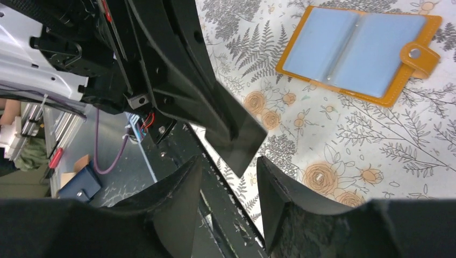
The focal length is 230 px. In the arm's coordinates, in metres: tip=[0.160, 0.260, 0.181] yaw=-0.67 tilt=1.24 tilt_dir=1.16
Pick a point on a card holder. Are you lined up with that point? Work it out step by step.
Card holder: at (355, 51)
Going straight down, the gripper lands at: (316, 177)
Error right in the image ≈ 0.066 m
Error up in the image ≈ 0.143 m
Image right, in the arm's axes = (cos(yaw), sin(yaw)) = (cos(-0.67), sin(-0.67)) = (0.784, -0.621)
Image up, in the arm's axes = (-sin(yaw), cos(yaw)) = (0.621, 0.784)
Move = error right × image right + error up × image up = 0.066 × (0.784, -0.621) + 0.143 × (0.621, 0.784) = (0.141, 0.071) m
Goal = tip + move = (0.160, 0.260) + (0.141, 0.071) = (0.301, 0.331) m
Length of the move = √(0.141² + 0.071²) = 0.158 m
Lined up (within 0.02 m)? 0.158 ≥ 0.02, so no
